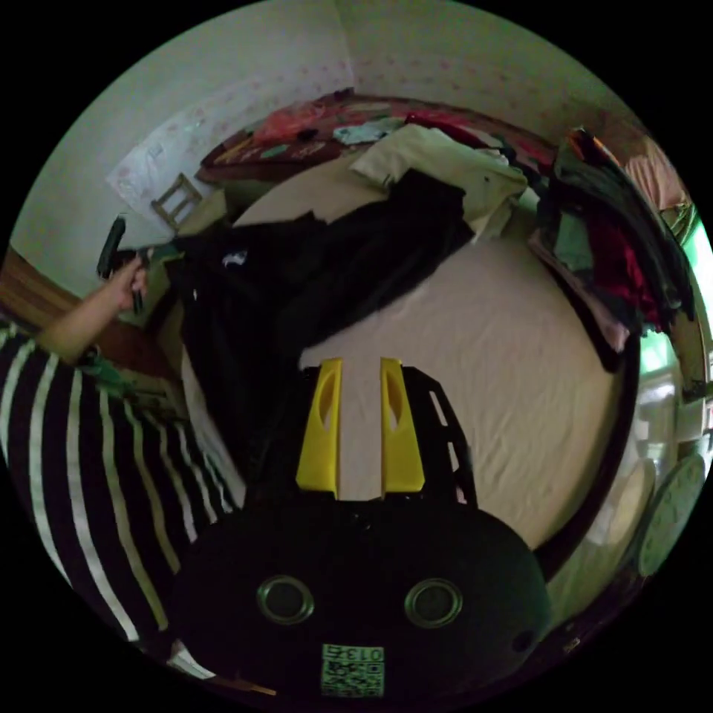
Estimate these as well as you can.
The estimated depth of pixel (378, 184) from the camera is 38.7 cm.
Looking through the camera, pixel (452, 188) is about 32.2 cm away.
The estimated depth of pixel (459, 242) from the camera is 32.8 cm.
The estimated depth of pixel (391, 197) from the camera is 36.6 cm.
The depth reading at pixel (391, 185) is 36.7 cm.
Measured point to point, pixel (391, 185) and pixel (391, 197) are 4.4 cm apart.
